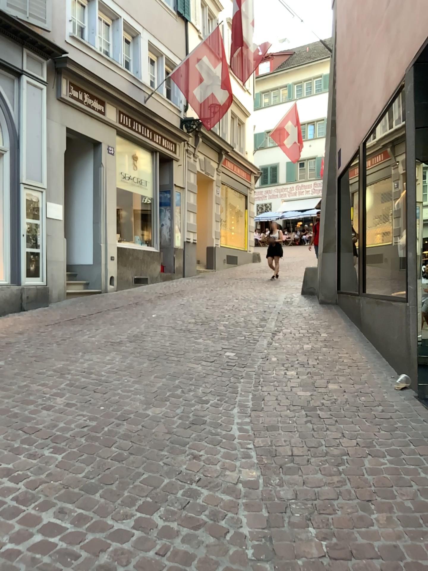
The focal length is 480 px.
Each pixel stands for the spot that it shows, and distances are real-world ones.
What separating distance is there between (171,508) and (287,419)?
1222 millimetres

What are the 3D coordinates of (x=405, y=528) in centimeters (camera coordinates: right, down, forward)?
(81, 105, 200)

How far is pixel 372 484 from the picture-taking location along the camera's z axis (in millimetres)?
2332

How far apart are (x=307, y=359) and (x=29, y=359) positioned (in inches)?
101

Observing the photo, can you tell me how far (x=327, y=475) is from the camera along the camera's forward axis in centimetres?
242

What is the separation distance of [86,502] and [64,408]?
3.77 ft

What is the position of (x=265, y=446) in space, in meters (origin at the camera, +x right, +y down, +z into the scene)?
(0.30, 0.97, 2.76)

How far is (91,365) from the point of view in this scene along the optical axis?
414 centimetres

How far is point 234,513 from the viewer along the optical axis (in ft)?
6.93

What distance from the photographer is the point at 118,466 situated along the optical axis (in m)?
2.45

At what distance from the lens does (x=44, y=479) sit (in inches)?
89.6

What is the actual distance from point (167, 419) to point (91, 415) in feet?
1.61

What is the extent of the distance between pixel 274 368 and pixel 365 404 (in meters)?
1.06

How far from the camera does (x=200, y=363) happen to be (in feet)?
14.4

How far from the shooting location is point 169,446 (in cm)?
271

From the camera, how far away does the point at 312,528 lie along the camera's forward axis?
2.01m

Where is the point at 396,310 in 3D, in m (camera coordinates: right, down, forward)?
(1.60, 0.27, 4.14)

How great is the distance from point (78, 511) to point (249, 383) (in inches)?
79.7
